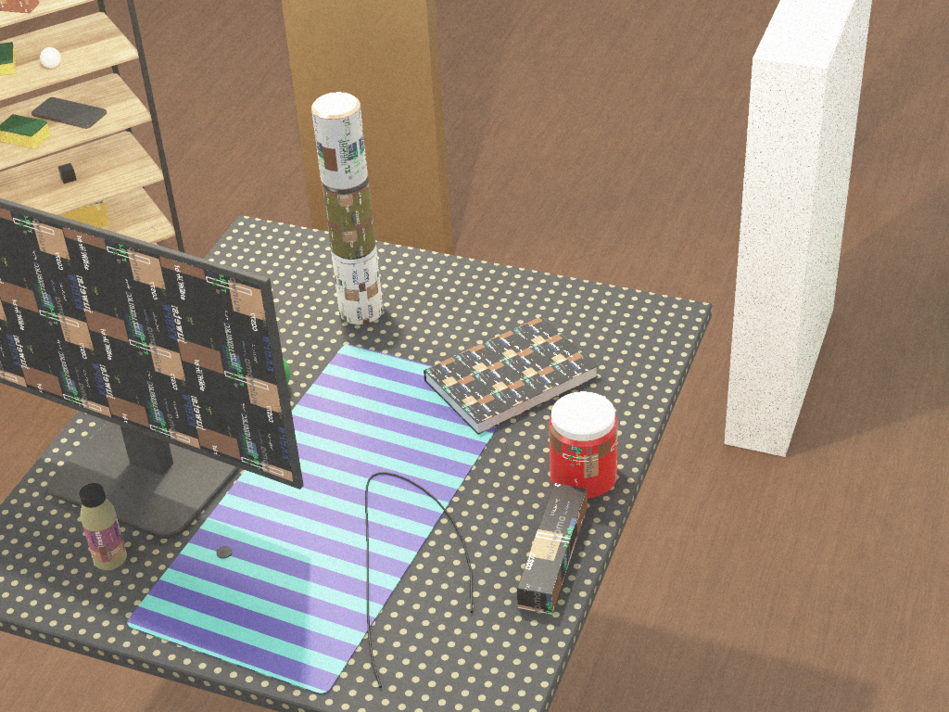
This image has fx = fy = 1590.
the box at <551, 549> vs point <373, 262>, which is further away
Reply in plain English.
Probably point <373, 262>.
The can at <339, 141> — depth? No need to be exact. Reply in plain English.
I'd say 216 centimetres.
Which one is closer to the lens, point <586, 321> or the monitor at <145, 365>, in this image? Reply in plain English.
The monitor at <145, 365> is the nearer one.
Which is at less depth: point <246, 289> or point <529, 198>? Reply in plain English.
That would be point <246, 289>.
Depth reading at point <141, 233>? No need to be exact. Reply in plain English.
Around 370 centimetres.
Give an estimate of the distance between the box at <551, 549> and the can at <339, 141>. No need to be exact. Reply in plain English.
Straight line: 63 centimetres.
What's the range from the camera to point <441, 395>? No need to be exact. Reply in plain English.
Somewhere near 224 centimetres.
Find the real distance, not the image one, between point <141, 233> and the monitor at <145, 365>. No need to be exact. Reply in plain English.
Roughly 178 centimetres.
